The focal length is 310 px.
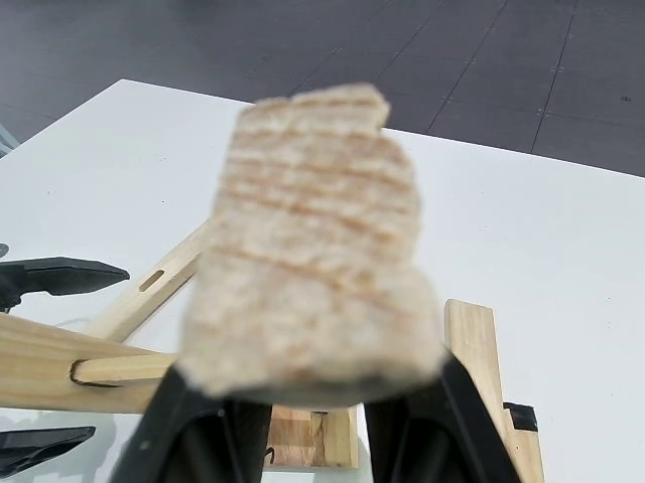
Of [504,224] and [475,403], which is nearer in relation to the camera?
[475,403]

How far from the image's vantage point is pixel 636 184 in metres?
0.331

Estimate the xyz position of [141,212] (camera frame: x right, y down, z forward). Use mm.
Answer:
(-250, -63, 425)

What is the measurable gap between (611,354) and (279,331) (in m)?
0.302

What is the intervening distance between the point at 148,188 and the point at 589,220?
1.826ft

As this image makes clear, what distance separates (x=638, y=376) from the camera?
228 millimetres

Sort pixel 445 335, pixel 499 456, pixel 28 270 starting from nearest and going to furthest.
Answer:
1. pixel 499 456
2. pixel 28 270
3. pixel 445 335

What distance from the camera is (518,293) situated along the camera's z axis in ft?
0.921

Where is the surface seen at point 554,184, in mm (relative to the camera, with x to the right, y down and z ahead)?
(266, -84, 348)

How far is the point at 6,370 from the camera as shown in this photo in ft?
0.375

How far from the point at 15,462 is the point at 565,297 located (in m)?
0.397

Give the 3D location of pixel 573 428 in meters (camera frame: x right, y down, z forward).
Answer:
(0.179, 0.121, 0.215)

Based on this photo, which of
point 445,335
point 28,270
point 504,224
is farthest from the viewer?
point 504,224

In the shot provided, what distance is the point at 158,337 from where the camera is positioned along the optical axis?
12.01 inches

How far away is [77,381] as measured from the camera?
0.432 ft

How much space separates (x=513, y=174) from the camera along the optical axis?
1.204 feet

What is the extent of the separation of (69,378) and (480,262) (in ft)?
1.058

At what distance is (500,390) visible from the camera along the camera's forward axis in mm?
229

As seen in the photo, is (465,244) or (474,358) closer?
(474,358)

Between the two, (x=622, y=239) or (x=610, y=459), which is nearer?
(x=610, y=459)

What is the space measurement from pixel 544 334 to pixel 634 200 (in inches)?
7.95

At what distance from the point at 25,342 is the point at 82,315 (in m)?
0.258

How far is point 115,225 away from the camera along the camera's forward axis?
417 millimetres
